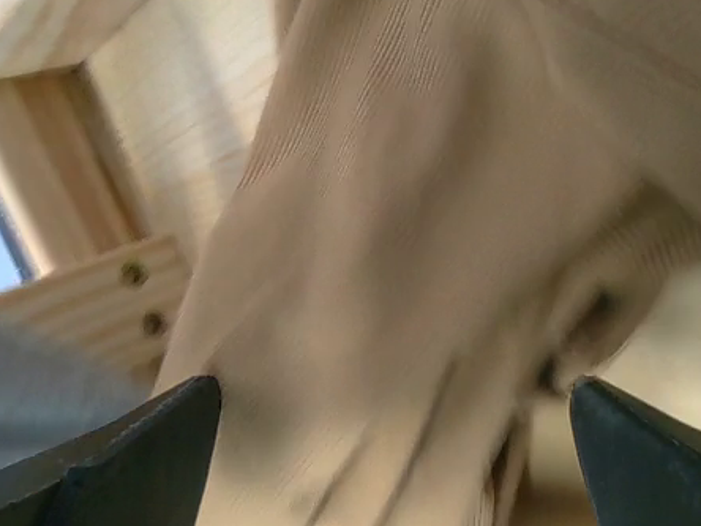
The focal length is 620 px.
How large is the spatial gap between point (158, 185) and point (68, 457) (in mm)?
181

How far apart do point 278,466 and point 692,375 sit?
10.5 centimetres

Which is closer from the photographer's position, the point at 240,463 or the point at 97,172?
the point at 240,463

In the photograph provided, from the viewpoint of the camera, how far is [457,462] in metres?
0.14

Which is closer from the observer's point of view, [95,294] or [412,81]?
[412,81]

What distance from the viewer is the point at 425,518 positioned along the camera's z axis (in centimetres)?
14.7

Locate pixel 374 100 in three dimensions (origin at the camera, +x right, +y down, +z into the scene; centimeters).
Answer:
(0.5, -3.2, 12.7)

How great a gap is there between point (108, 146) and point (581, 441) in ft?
0.75

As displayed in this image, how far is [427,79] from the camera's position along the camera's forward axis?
0.12m

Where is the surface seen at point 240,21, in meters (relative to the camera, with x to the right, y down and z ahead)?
(-0.033, -0.074, 0.200)

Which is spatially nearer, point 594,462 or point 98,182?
point 594,462

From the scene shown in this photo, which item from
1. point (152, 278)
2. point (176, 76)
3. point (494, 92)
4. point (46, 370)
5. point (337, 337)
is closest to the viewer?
point (494, 92)

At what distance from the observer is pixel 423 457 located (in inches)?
5.60

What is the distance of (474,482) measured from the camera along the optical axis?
0.462 feet

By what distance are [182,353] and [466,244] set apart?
0.08 meters

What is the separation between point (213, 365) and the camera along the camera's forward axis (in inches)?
5.96

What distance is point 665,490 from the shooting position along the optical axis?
0.09 metres

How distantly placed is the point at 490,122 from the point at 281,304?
2.40 inches

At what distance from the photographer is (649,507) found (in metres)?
0.10

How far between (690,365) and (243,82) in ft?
0.52

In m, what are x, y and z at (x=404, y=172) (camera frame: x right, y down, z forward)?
(0.011, -0.018, 0.124)

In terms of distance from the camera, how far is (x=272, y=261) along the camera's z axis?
14.4 cm

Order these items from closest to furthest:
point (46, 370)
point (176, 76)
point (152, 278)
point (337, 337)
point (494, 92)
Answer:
1. point (494, 92)
2. point (337, 337)
3. point (46, 370)
4. point (176, 76)
5. point (152, 278)
